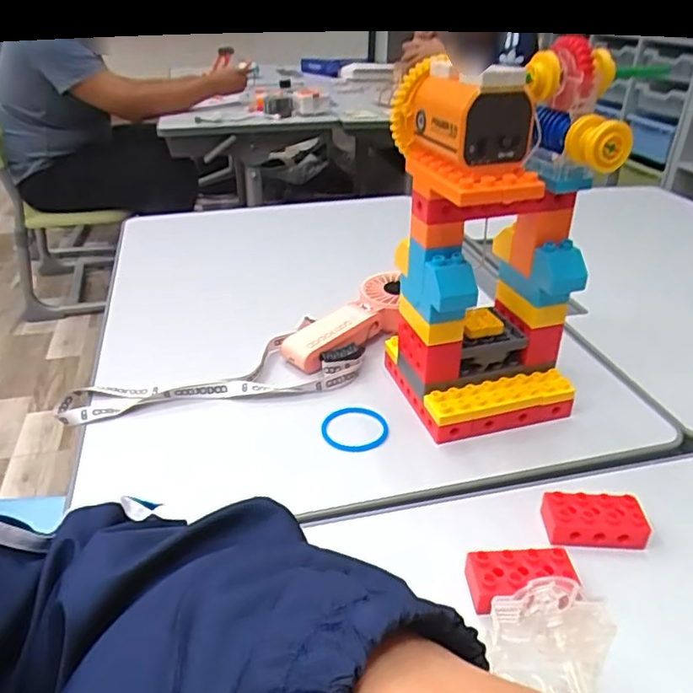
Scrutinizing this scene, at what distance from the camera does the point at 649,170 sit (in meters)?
2.258

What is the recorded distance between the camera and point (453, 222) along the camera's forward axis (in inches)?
17.31

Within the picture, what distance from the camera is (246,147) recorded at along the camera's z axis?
1586mm

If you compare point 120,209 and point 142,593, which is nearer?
point 142,593

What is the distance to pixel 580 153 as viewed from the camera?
1.343ft

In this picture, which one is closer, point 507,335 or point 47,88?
point 507,335

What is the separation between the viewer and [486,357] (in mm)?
501

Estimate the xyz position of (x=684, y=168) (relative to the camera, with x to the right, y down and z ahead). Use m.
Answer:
(1.208, -0.638, 2.125)

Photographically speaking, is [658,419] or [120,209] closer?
[658,419]

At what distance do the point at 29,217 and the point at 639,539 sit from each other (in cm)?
187.6

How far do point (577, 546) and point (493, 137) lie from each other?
0.275m

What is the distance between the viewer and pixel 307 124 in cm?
160.6

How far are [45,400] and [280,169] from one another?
157.5 cm

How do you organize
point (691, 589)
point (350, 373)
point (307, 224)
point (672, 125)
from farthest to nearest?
point (672, 125)
point (307, 224)
point (350, 373)
point (691, 589)

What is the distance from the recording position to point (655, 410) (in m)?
0.514

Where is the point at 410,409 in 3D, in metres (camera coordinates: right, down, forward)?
(0.055, 0.054, 0.515)

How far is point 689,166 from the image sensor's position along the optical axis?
209.1cm

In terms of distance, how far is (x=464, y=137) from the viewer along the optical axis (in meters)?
0.381

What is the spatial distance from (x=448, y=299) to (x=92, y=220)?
1.646 metres

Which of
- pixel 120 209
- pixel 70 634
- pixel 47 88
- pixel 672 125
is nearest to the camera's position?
pixel 70 634

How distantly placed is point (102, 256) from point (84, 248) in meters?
0.127

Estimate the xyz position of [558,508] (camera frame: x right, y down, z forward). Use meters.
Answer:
(0.145, 0.111, 0.406)

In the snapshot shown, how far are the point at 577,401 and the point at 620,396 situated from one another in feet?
0.124
